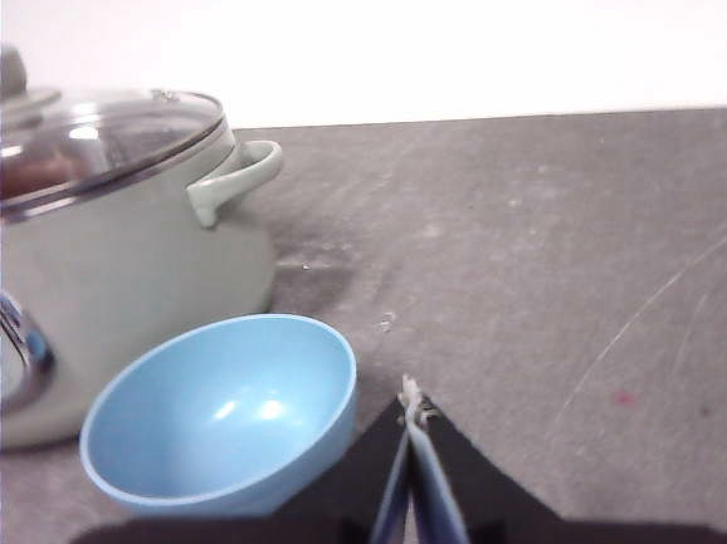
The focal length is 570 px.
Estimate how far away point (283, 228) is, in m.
0.549
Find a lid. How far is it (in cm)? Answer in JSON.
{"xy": [77, 132], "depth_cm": 41.7}
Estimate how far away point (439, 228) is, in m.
0.506
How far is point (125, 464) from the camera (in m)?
0.254
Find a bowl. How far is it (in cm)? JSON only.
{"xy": [219, 424], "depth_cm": 30.0}
